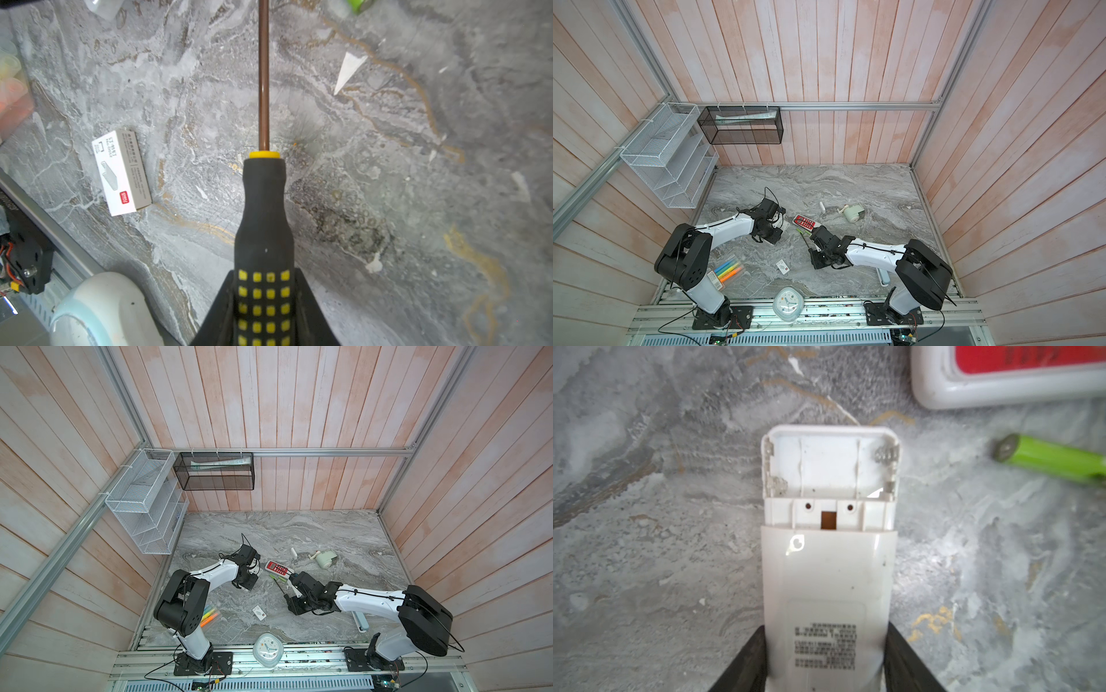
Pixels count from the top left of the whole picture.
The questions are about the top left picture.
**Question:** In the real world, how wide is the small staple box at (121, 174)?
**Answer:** about 3 centimeters

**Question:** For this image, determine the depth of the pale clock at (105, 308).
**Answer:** about 14 centimeters

